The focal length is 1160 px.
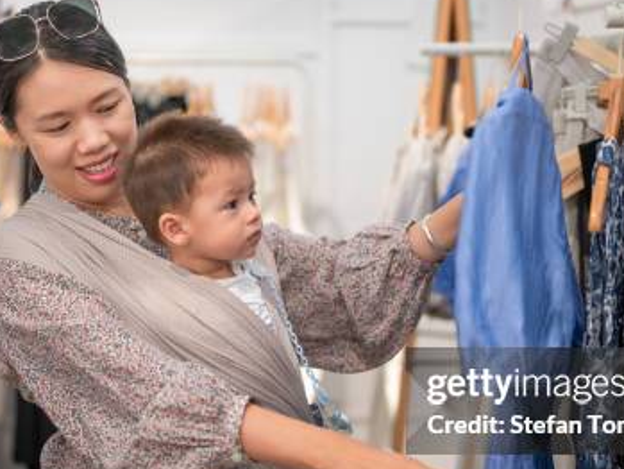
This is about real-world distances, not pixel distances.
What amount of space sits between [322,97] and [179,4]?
1.78 ft

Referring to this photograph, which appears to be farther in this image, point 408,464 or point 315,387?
point 315,387

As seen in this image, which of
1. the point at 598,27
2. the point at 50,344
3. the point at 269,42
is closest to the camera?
the point at 50,344

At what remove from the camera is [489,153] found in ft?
4.47

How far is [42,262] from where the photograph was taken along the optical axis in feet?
4.47

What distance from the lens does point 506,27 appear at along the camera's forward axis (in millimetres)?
3819

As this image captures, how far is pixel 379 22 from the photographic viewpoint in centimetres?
380

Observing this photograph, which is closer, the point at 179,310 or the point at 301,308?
the point at 179,310

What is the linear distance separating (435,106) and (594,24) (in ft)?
1.56

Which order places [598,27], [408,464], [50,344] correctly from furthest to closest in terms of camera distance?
[598,27]
[50,344]
[408,464]

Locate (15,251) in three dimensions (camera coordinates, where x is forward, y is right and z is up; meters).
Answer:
(1.37, -0.35, -0.02)

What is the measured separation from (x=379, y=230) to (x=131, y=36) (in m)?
2.27

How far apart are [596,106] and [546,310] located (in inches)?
22.4

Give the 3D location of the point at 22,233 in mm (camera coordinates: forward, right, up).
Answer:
(1393, -347, 1)

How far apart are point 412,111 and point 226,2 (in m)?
0.69

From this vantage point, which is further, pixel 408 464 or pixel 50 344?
pixel 50 344

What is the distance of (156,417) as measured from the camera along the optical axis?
4.03 ft

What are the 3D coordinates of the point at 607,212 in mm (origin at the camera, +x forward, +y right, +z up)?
(1487, 376, 28)

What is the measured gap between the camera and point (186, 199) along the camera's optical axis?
145cm

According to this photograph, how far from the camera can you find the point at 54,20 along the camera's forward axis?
1438mm

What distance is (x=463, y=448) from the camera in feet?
4.48

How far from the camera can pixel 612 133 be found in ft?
4.96

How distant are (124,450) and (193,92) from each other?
2129 millimetres
